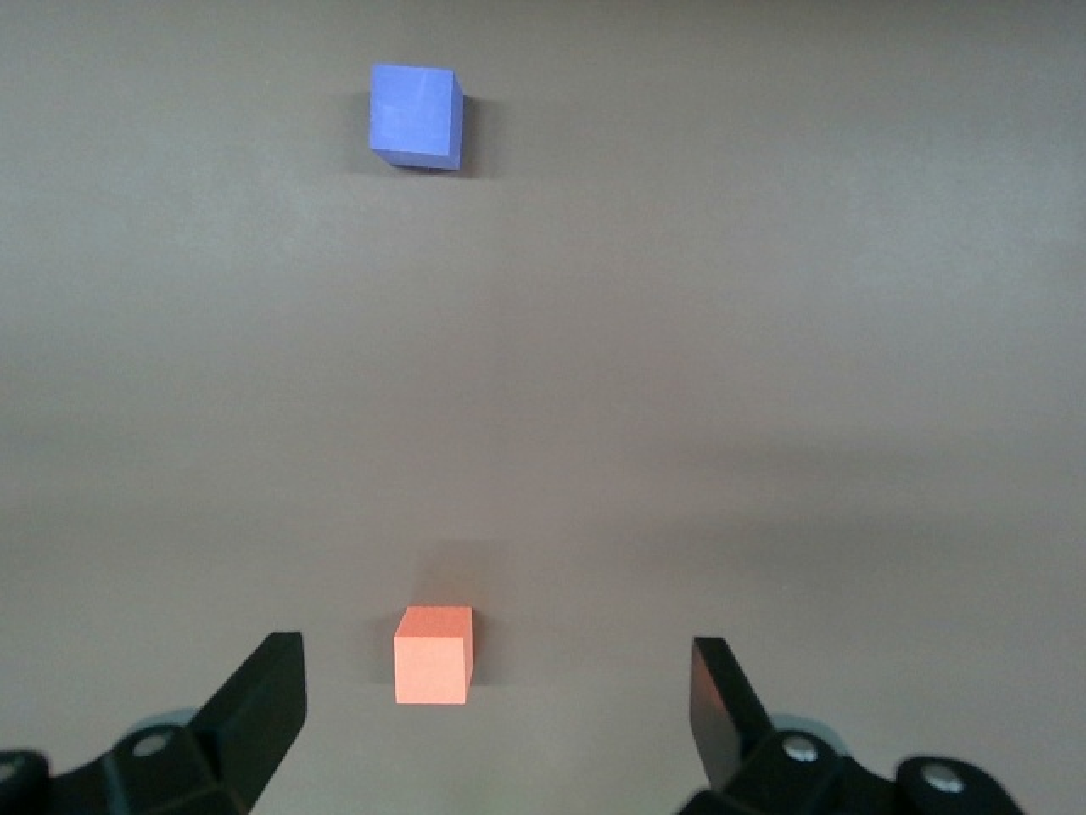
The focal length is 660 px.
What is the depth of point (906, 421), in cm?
58.6
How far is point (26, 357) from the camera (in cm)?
56.9
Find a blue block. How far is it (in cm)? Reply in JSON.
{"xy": [416, 102], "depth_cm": 47.6}
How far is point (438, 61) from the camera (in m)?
0.529
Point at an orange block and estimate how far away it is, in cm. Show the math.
Location: (431, 644)
Endpoints: (433, 607), (433, 703)
Apparent span = 703 - 607 = 96 px
Actual span: about 8.3 cm
Distance from the camera = focal length * actual span / apparent span = 660 * 8.3 / 96 = 57.1 cm
